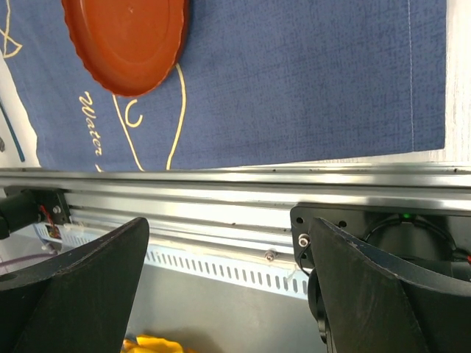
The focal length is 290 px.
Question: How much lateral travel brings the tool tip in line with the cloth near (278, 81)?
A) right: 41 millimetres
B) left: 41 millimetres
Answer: A

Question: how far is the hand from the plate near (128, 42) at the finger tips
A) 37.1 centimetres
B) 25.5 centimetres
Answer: B

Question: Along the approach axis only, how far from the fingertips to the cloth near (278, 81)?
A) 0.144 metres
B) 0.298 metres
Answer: A

